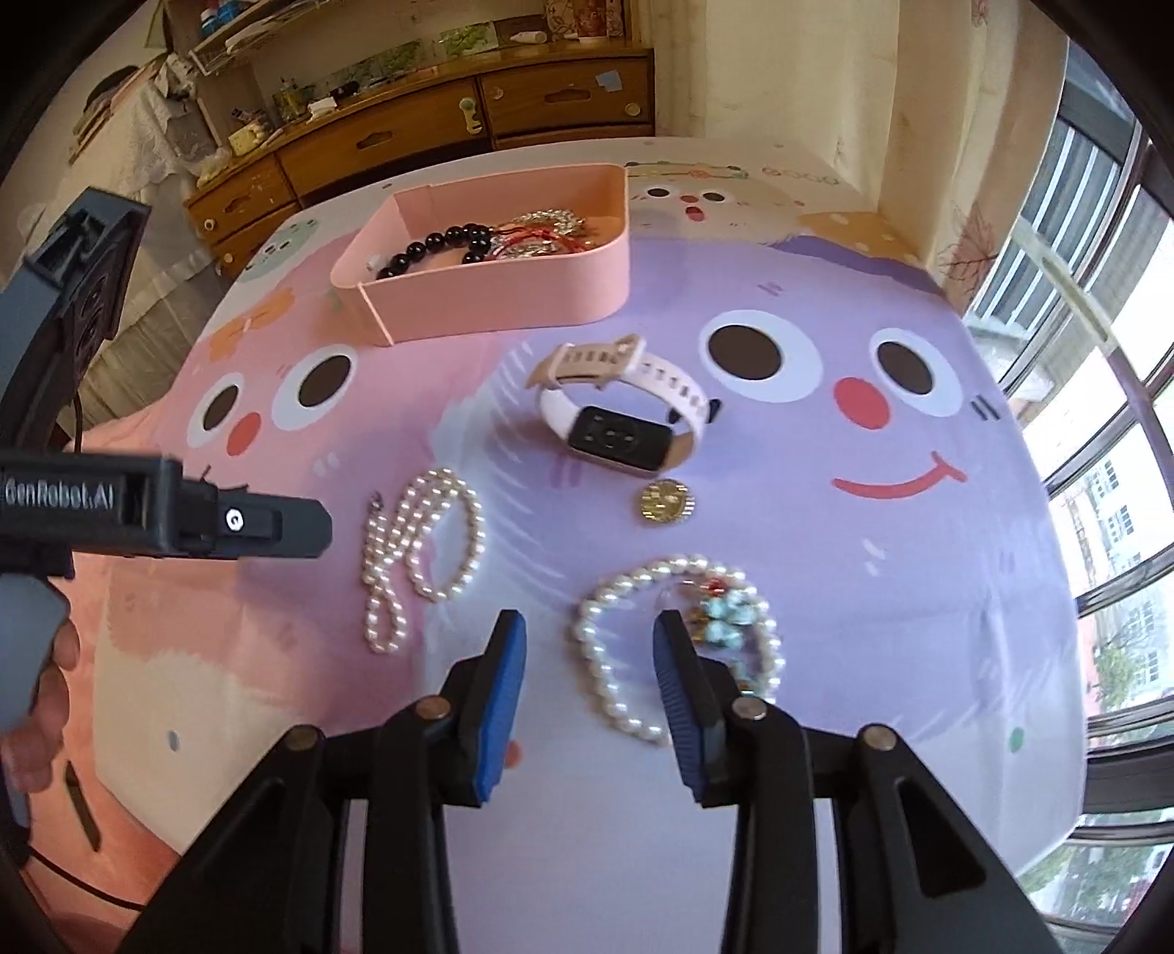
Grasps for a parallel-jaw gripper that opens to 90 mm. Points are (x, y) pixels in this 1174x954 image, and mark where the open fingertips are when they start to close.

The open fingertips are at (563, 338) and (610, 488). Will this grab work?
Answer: Yes

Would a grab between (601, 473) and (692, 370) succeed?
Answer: Yes

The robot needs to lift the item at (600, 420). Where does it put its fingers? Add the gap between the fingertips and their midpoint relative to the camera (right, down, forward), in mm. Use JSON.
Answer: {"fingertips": [[561, 470], [668, 354]], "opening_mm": 68, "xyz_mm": [12, -38, 167]}

